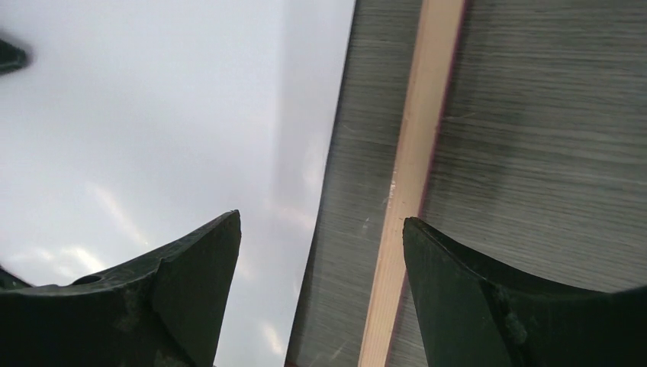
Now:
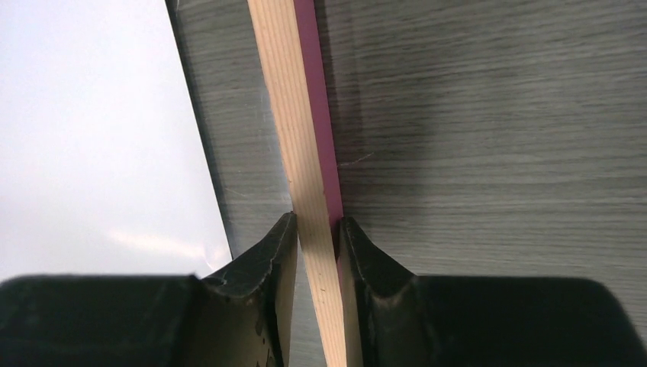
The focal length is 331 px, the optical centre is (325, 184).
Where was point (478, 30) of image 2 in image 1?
[591, 28]
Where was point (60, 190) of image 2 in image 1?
[189, 101]
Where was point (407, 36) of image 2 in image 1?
[533, 24]
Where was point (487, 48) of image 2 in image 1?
[594, 43]
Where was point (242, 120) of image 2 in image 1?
[377, 67]
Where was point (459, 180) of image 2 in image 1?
[542, 147]
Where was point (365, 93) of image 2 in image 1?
[486, 62]
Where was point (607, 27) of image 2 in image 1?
out of view
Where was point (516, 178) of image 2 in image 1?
[591, 153]
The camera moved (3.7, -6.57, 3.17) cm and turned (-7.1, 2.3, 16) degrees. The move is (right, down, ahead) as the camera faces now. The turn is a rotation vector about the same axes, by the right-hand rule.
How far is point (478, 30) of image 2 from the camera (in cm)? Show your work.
Match in image 1: (591, 28)
Lens distortion: small
Without the rotation = (591, 28) rotated by (7.1, -2.3, -16) degrees = (530, -91)
Shift in y = -91 − 30 = -121 px
Pixels from centre = -91 − 184 = -275 px
Depth = (focal length × move down − pixels from centre × move ahead) ÷ shift = (331 × (-6.57) − (-275) × 3.17) ÷ (-121) = (-2174.67 − (-871.75)) ÷ (-121) = -1302.92 ÷ (-121) = 10.8 cm
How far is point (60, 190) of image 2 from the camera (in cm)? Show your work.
Match in image 1: (189, 101)
Lens distortion: small
Without the rotation = (189, 101) rotated by (7.1, -2.3, -16) degrees = (144, 100)
Shift in y = 100 − 190 = -90 px
Pixels from centre = 100 − 184 = -84 px
Depth = (focal length × move down − pixels from centre × move ahead) ÷ shift = (331 × (-6.57) − (-84) × 3.17) ÷ (-90) = (-2174.67 − (-266.28)) ÷ (-90) = -1908.39 ÷ (-90) = 21.2 cm
